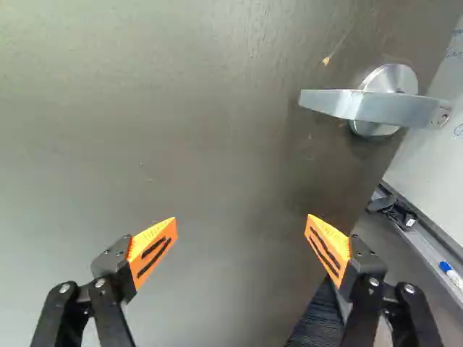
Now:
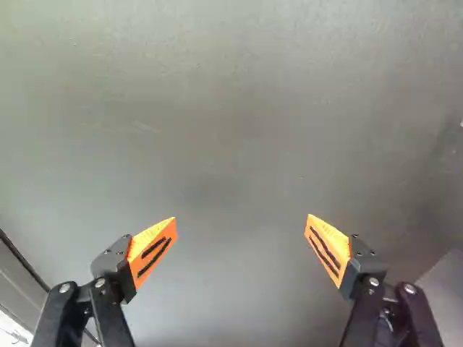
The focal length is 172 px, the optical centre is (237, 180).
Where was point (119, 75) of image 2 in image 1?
out of view
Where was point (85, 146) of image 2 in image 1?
out of view
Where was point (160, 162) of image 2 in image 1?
out of view
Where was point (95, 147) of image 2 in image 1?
out of view
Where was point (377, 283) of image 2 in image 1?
on the gripper
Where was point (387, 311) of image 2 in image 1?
on the gripper
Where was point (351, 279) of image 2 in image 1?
on the gripper
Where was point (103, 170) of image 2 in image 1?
out of view
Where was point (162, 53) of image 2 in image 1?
out of view
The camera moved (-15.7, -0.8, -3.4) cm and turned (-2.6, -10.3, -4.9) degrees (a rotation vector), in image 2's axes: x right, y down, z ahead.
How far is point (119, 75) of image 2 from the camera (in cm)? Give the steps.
Match in image 1: out of view, so can't triangulate
Depth by eye ~ 23.2 cm
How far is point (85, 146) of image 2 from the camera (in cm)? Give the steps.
Match in image 1: out of view, so can't triangulate
Depth by eye ~ 27.4 cm
